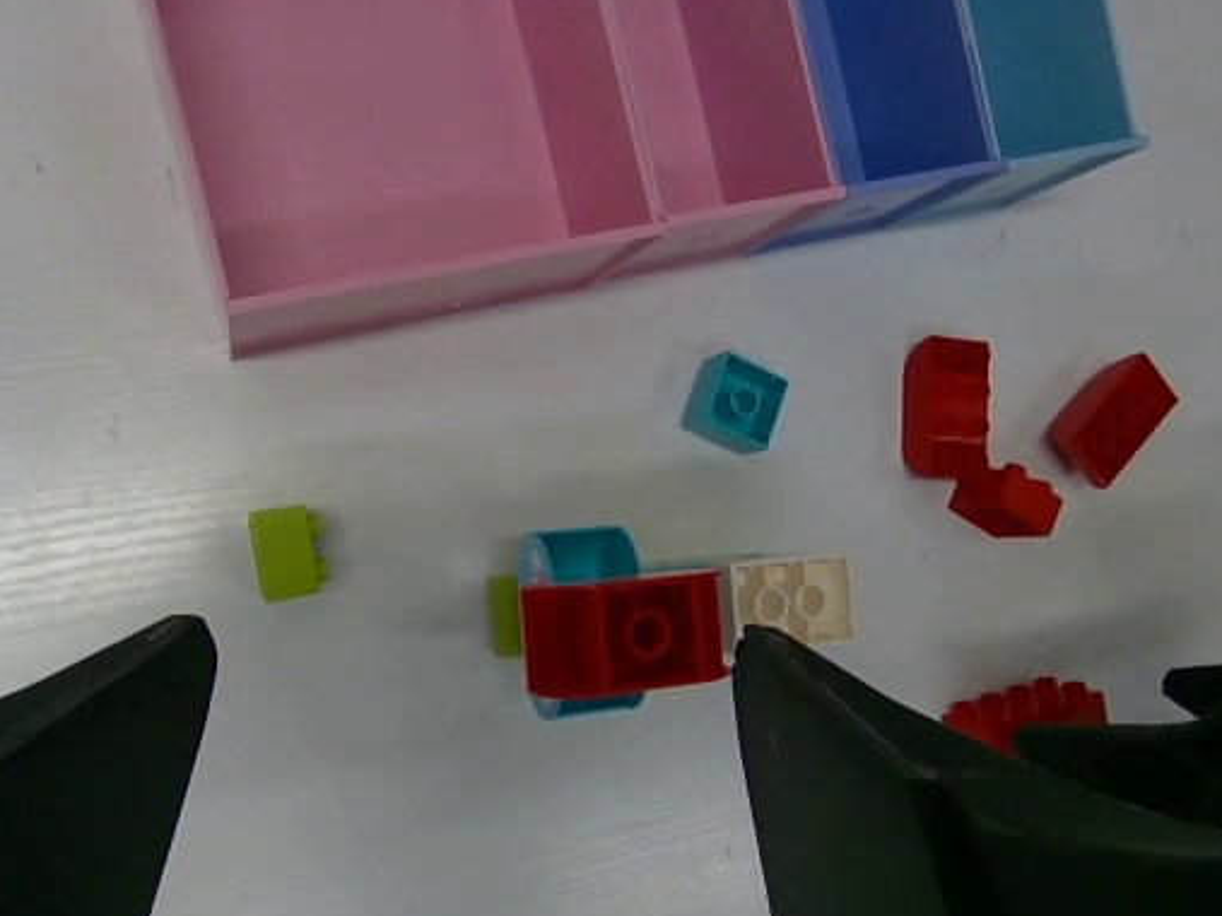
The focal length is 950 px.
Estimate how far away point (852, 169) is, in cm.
42.6
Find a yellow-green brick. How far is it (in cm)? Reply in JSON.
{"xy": [288, 533], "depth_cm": 32.6}
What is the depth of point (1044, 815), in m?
0.074
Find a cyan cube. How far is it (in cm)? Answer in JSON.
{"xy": [736, 396], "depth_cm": 39.7}
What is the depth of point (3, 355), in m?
0.331
